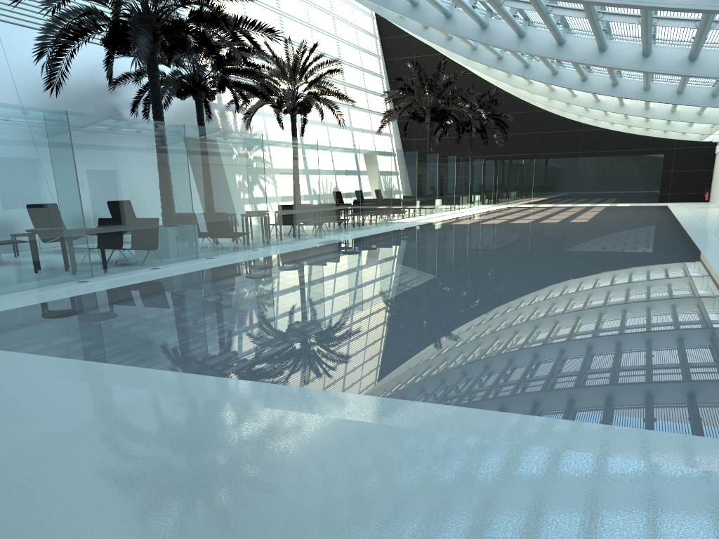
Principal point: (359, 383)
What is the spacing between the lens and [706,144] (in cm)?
3433

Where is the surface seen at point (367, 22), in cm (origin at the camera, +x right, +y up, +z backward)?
(50, 2246, -3812)

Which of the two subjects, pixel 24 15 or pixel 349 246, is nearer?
pixel 349 246

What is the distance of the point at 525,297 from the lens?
26.4 feet

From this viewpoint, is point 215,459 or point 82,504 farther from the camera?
point 215,459

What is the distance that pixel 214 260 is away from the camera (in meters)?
12.9

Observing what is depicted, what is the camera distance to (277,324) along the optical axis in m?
6.81

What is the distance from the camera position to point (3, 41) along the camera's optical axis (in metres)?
15.9

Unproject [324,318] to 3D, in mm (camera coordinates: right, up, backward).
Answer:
(-410, 753, -7077)

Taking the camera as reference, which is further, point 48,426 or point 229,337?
point 229,337

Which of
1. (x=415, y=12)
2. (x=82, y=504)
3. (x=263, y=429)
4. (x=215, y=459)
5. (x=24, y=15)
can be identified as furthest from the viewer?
(x=24, y=15)

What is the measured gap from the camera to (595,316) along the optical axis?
684 cm

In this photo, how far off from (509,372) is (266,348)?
90.0 inches

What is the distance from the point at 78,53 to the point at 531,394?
758 inches

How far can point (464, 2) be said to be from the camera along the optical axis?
12942 millimetres

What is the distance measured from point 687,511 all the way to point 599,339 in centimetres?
339

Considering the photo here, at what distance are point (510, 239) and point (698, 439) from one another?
13.3 meters

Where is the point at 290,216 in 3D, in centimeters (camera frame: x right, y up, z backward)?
(-183, 441, -1618)

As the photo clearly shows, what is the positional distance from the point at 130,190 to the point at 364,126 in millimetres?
27886

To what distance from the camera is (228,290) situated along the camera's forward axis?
9.20 m

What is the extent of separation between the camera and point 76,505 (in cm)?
289

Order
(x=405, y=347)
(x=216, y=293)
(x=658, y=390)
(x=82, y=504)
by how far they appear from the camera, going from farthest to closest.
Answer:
(x=216, y=293) > (x=405, y=347) > (x=658, y=390) > (x=82, y=504)

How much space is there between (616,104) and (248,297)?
22.4m
